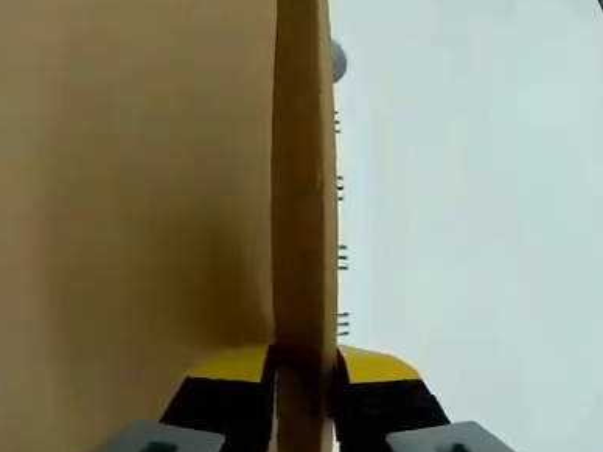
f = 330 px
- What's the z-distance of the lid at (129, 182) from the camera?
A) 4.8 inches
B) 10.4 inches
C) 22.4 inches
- A
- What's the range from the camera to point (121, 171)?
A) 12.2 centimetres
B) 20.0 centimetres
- A
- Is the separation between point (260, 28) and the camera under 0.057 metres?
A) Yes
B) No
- B
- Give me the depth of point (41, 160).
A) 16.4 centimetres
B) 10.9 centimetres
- B
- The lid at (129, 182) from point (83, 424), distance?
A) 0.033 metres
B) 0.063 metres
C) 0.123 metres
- C
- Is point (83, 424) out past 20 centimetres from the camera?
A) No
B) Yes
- A
